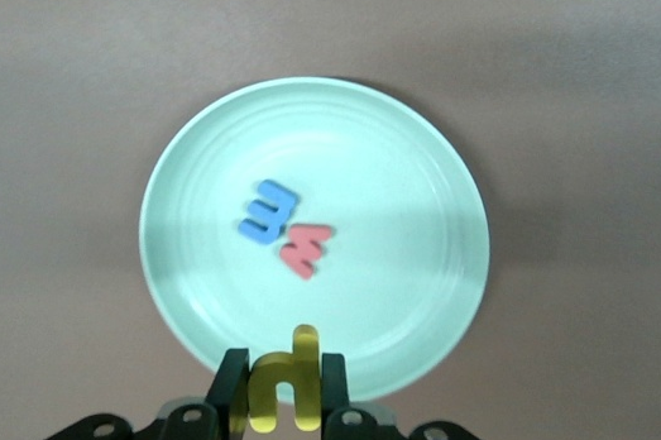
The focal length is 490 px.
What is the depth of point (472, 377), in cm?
31.9
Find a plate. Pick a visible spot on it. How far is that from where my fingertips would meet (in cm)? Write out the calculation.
Where the fingertips would meet: pixel (284, 394), depth ≈ 16.4 cm
Plate: pixel (391, 297), depth ≈ 30.3 cm
Forward = object depth - fingertip depth = 30.3 - 16.4 = 13.9 cm
Right of the fingertips ≈ 5.7 cm
Down from the fingertips ≈ -0.7 cm
Straight-line distance = √(forward² + right² + down²) = √(13.9² + 5.7² + (-0.7)²) = 15.0 cm
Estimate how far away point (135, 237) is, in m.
0.316
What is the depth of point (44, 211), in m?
0.318
